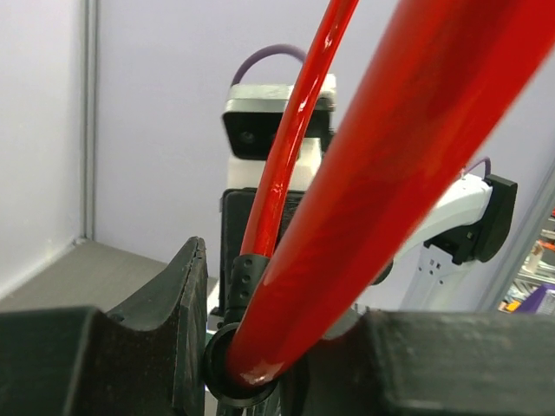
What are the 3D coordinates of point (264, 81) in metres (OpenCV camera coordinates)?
(-0.030, -0.272, 0.808)

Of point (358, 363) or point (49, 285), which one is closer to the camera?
point (358, 363)

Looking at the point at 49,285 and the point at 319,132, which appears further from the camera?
the point at 49,285

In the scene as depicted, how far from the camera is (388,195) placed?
0.050 m

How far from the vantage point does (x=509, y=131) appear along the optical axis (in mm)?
768

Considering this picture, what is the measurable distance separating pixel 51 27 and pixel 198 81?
30.5 centimetres

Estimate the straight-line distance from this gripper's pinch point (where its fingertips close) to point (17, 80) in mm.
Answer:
745

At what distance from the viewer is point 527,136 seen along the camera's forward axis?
2.516 ft

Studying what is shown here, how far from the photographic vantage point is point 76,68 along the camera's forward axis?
0.816 m

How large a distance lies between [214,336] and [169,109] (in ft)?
2.806

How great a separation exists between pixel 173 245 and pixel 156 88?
400 mm

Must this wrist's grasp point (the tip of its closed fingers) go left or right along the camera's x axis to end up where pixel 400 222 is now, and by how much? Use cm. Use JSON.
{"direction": "right", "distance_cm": 2.9}

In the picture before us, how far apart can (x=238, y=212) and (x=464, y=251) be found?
0.404 metres

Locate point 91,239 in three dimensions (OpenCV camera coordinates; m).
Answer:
(-0.504, 0.086, 0.982)

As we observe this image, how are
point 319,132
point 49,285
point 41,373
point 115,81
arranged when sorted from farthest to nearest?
point 115,81 → point 49,285 → point 319,132 → point 41,373

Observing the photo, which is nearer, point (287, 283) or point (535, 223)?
point (287, 283)

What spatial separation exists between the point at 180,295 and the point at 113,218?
990mm

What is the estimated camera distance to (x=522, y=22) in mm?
39

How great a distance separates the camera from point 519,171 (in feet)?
2.599

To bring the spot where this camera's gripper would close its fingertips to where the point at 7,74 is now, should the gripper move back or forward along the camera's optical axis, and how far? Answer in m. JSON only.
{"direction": "forward", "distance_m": 0.491}

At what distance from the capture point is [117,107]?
87.7cm

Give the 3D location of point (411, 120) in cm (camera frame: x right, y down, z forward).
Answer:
(1.6, -1.0, 4.5)

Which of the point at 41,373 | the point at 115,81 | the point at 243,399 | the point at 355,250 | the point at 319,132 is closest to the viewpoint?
the point at 41,373

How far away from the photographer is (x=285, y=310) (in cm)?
6.4

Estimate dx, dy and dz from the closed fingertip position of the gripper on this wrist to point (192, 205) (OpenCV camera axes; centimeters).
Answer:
(-20.4, -2.4, 78.6)

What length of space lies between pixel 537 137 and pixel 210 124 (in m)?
0.675

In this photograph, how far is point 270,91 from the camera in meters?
0.221
